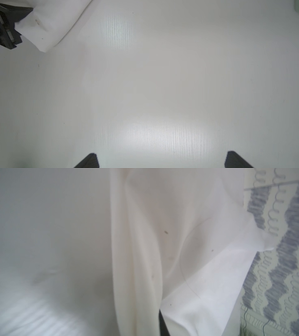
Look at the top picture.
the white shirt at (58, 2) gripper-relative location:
left 270 millimetres, up 108 millimetres and forward 342 millimetres
